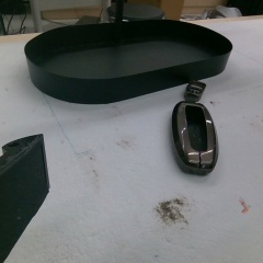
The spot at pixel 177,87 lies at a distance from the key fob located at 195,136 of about 108 millimeters.
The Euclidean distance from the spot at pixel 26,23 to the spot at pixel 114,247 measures 1836 millimeters.
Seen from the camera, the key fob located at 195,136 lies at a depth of 211 millimeters.
